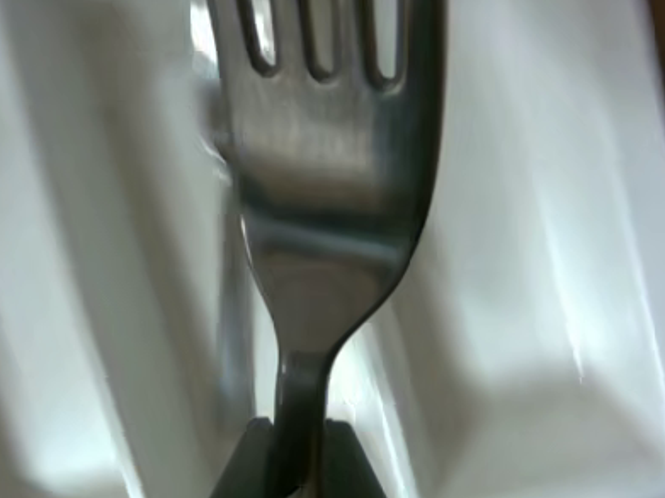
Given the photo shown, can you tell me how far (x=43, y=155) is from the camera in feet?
0.66

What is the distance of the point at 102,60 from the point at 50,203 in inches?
2.93

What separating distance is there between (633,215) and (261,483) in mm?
185

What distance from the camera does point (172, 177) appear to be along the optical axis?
0.24 m

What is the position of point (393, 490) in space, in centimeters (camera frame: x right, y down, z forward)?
(2.3, 9.3, 21.5)

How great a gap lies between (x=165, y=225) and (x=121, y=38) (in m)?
0.08

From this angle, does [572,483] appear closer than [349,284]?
No

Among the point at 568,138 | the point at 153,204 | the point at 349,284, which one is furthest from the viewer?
the point at 153,204

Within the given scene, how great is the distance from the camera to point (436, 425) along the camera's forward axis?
25.1cm

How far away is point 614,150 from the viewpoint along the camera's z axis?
0.20m

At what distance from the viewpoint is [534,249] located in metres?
0.26

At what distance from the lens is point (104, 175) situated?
0.23m

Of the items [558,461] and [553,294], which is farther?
[553,294]

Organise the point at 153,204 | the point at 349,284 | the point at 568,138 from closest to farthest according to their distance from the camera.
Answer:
the point at 349,284
the point at 568,138
the point at 153,204

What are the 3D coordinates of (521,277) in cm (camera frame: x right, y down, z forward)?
(8.5, 1.3, 25.5)

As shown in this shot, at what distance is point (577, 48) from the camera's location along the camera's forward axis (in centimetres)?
20.3

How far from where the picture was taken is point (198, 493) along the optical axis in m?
0.24

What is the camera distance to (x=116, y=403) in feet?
0.68

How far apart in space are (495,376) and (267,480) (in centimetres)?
20.3

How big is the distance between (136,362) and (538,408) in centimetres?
17.7

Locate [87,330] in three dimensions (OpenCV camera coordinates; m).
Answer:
(-0.093, 0.031, 0.203)

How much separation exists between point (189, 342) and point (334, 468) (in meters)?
0.19

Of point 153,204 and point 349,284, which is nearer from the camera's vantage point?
point 349,284
